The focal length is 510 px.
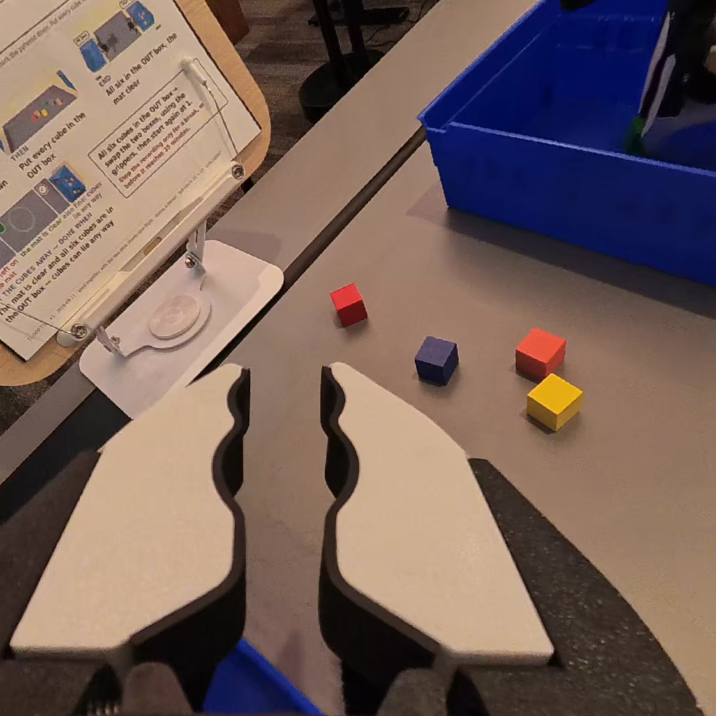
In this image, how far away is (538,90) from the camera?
59.6cm

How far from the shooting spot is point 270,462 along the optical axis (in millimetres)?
426

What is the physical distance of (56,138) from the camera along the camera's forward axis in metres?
0.365

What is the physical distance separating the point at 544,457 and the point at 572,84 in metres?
0.428

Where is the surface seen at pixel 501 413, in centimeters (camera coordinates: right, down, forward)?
(10.4, 4.5, 40.7)

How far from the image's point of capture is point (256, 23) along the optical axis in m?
3.025

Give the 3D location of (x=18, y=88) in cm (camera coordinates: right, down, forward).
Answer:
(-24.0, -18.6, 34.6)

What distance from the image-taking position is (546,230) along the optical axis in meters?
0.495

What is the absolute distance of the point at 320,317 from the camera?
0.515 meters

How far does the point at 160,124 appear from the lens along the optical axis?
41.3cm

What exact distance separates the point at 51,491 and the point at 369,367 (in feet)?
1.278

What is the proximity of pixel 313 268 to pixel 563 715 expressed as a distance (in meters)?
0.524

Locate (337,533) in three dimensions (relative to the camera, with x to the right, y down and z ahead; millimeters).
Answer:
(-4, 27, 77)

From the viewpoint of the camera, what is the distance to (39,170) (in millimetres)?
359

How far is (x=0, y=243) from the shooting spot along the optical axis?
1.134 ft
